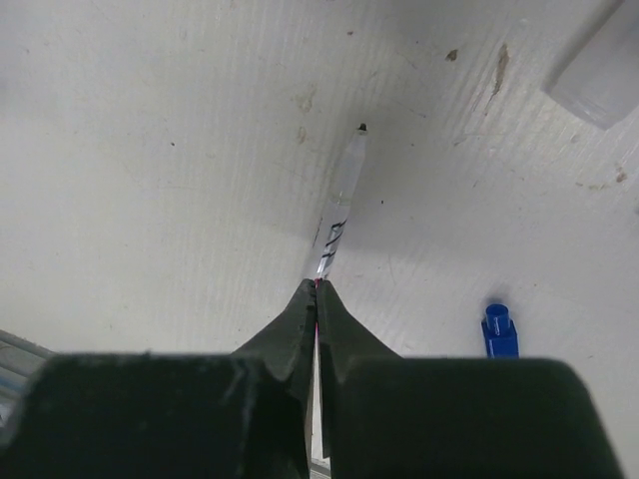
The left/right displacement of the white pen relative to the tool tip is eight millimetres right.
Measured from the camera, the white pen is one hundred sixty-one millimetres away.
